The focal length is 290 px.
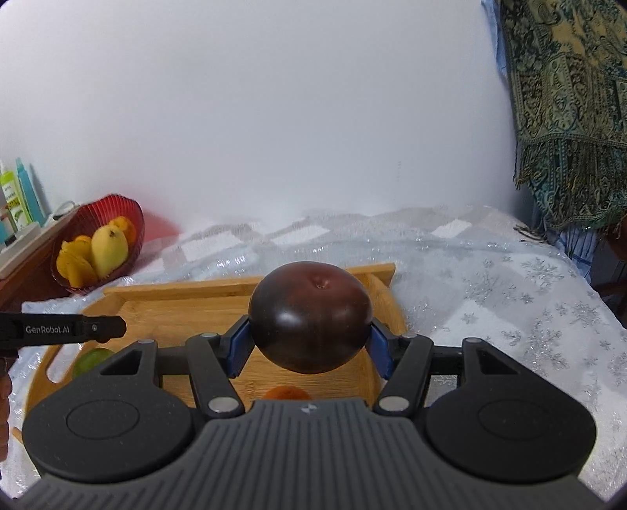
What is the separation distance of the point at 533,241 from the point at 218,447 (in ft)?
1.490

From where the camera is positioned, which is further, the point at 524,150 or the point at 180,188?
the point at 180,188

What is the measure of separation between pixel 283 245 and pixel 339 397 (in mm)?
276

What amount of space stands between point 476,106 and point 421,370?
0.520 m

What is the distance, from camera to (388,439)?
4.5 centimetres

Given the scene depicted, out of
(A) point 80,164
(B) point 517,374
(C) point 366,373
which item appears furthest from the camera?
(A) point 80,164

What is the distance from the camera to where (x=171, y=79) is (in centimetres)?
42.1

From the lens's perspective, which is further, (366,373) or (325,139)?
(325,139)

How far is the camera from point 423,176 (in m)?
0.494

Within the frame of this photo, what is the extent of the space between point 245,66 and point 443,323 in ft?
1.554

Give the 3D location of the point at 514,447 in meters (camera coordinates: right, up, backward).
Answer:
(0.039, -0.038, -0.036)

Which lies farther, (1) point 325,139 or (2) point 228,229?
(2) point 228,229

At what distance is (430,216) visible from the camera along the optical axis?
454 millimetres

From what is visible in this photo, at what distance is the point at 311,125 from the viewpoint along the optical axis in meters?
0.464

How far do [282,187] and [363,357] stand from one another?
0.384 m

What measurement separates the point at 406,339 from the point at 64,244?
494 millimetres

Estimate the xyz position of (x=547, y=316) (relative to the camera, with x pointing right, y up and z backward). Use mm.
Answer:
(232, -64, -211)

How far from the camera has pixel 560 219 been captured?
1.054 ft

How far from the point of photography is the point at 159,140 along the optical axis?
19.09 inches

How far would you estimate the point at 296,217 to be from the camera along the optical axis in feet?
1.805

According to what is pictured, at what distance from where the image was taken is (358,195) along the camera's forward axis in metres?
0.525

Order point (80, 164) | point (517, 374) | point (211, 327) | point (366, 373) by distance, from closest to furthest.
point (517, 374) → point (366, 373) → point (211, 327) → point (80, 164)

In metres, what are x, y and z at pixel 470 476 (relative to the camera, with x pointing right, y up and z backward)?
(0.028, -0.039, -0.034)
